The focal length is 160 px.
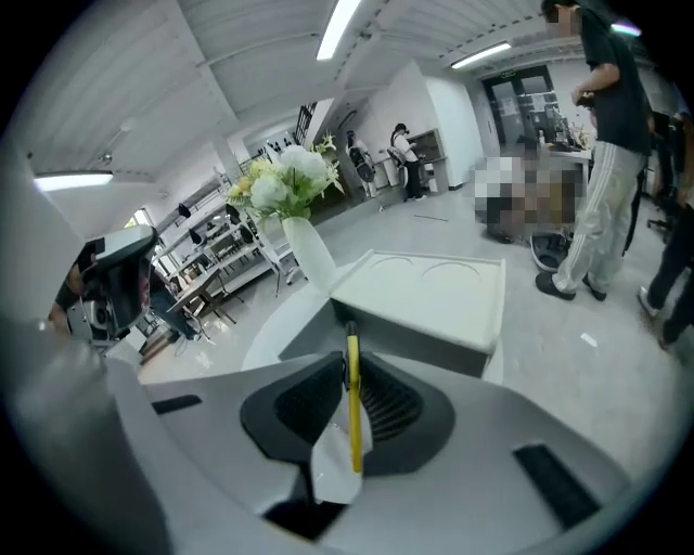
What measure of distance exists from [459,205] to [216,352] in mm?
3766

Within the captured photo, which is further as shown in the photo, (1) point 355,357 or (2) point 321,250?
(2) point 321,250

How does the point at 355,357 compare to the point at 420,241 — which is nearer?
the point at 355,357

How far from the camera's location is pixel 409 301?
0.669 feet

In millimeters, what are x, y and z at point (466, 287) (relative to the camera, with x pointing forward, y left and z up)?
(179, -142, -20)

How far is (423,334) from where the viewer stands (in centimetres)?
16.5

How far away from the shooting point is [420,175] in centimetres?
274.6

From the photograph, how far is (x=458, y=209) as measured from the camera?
2000mm

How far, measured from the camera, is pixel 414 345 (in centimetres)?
18.8

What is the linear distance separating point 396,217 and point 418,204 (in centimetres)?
58.3

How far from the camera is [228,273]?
9.572 ft

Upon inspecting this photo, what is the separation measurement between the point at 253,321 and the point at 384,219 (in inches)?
97.41

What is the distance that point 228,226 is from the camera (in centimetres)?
218.8

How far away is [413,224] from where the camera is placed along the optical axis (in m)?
2.125

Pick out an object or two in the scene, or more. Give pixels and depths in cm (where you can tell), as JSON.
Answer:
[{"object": "utility knife", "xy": [354, 417]}, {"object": "box", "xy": [425, 289], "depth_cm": 20.8}]

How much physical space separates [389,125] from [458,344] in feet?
13.871

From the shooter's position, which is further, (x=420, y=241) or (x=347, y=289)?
(x=420, y=241)

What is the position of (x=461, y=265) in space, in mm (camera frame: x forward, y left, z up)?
(214, -159, 10)
